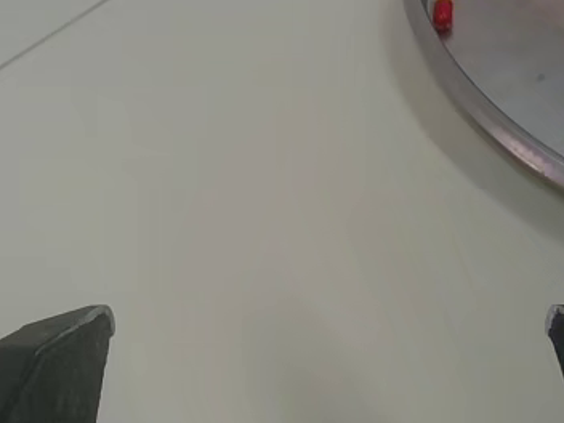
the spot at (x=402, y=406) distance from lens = 19 cm
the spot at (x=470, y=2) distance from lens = 26 cm
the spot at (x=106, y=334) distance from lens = 10 cm
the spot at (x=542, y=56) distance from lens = 25 cm
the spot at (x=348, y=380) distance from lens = 20 cm
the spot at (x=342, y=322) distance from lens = 21 cm
